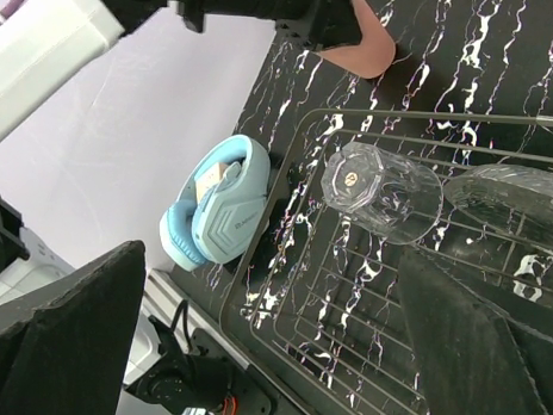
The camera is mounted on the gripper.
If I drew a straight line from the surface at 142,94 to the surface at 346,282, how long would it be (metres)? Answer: 0.470 metres
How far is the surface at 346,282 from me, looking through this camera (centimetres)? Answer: 52.6 centimetres
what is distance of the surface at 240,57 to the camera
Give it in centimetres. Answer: 84.9 centimetres
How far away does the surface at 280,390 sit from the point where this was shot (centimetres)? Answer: 53.6 centimetres
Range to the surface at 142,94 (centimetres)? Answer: 76.6 centimetres
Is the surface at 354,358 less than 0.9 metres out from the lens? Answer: yes
